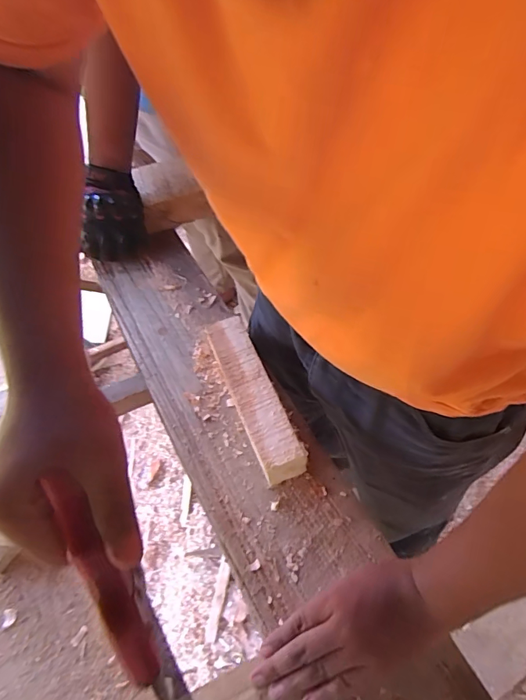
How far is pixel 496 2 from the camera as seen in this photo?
0.122 m

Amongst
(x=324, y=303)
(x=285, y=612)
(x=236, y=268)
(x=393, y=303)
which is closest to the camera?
(x=393, y=303)

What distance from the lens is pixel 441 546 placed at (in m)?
0.345

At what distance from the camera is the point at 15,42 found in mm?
288

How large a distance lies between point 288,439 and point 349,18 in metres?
0.404

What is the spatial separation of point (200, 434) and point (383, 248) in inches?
15.53

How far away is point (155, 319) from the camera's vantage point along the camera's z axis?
2.294ft

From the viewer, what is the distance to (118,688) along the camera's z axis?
0.399 m

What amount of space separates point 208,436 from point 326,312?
0.290m

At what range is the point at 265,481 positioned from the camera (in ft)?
1.677

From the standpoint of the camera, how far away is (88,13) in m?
0.275

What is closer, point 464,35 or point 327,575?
point 464,35

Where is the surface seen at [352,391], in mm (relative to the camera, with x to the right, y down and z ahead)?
(102, 48, 504)

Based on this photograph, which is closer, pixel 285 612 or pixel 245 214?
pixel 245 214

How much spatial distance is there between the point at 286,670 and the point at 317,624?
46 mm

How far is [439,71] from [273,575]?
17.41 inches

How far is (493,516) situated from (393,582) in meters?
0.125

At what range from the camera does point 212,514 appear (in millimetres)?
494

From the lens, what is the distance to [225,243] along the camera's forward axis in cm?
104.9

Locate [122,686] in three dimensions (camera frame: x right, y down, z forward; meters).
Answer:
(-0.128, 0.309, 0.399)

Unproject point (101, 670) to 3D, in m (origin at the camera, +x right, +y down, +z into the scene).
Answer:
(-0.151, 0.300, 0.410)

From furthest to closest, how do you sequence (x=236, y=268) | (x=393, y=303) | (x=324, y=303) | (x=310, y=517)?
(x=236, y=268), (x=310, y=517), (x=324, y=303), (x=393, y=303)

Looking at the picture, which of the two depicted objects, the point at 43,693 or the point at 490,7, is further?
the point at 43,693
